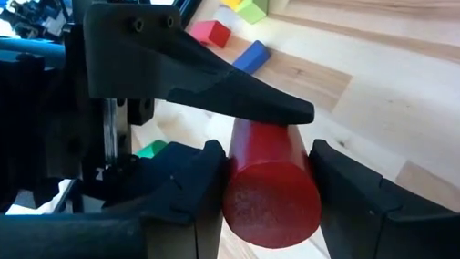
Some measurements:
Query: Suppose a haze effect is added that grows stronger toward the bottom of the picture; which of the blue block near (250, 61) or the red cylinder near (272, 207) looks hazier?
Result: The red cylinder.
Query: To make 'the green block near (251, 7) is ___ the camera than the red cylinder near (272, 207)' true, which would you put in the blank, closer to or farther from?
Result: Farther from.
